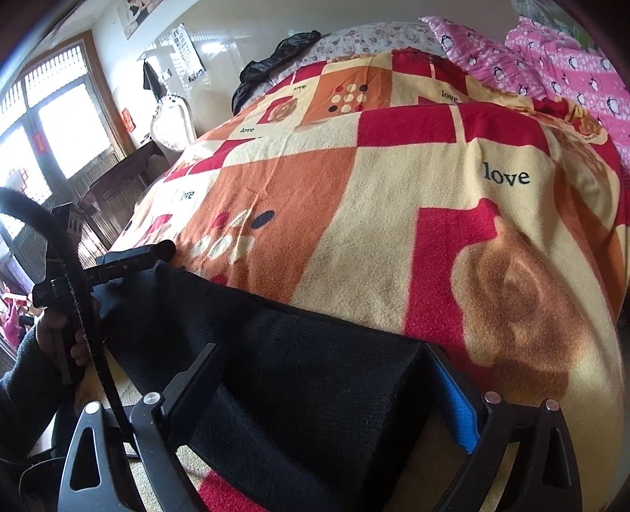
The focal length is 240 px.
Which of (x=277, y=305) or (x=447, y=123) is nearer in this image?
(x=277, y=305)

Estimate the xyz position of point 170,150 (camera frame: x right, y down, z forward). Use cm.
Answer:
(-112.6, -97.9, 141.6)

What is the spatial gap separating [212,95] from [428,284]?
1764mm

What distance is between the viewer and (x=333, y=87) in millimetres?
610

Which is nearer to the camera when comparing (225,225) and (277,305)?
(277,305)

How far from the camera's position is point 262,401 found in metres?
0.108

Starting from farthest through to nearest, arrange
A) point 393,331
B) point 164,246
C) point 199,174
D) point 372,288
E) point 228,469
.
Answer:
point 199,174 → point 164,246 → point 372,288 → point 393,331 → point 228,469

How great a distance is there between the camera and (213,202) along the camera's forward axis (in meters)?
0.348

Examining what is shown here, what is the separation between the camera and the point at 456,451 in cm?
7.5

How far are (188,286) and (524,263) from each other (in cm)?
25.7

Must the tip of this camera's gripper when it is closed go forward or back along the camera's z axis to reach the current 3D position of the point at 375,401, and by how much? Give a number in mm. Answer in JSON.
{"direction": "back", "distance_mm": 39}

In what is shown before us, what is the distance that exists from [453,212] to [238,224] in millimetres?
237

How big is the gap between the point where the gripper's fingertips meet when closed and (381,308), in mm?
46

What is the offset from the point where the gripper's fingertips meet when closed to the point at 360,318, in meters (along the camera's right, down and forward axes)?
(0.025, -0.012, 0.018)

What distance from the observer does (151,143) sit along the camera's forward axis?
53.83 inches

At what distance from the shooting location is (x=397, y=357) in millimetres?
103

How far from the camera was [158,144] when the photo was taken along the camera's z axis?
1.386 metres

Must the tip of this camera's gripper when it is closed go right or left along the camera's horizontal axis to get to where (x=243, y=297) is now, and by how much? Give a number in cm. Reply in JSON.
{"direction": "left", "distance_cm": 5.3}

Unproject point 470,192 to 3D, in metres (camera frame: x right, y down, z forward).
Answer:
(0.143, -0.080, 0.183)

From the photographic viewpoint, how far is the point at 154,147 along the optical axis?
4.667ft

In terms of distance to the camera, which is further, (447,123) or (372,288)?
(447,123)

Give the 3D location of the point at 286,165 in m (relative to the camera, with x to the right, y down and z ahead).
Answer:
(-0.044, -0.157, 0.311)

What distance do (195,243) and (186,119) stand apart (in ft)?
5.185

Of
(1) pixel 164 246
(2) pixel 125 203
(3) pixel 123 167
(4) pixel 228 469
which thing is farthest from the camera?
(2) pixel 125 203

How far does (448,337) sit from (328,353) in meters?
0.067

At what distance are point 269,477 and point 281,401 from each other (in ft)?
0.130

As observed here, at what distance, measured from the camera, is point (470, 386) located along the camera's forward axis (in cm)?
7.3
